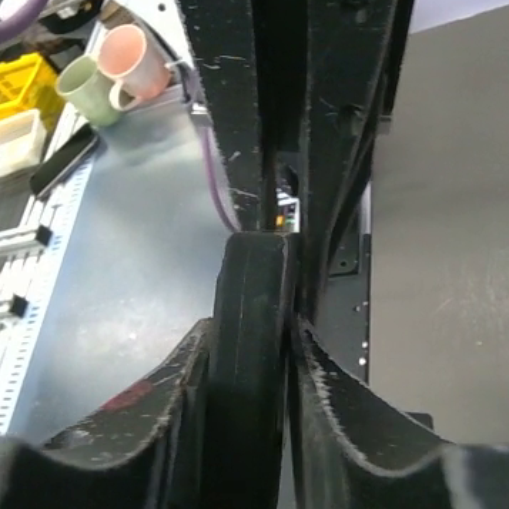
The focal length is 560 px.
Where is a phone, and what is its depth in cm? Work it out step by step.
Position in the image: (83, 143)
Edges: (32, 191), (94, 132)
Size in pixels = sqrt((94 - 32)^2 + (191 - 132)^2) = 86 px
Physical size ≈ 14.2 cm
Depth = focal length * physical size / size in pixels = 560 * 14.2 / 86 = 92.5 cm
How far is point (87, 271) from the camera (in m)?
0.783
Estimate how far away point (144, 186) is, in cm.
82.0
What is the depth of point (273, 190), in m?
0.190
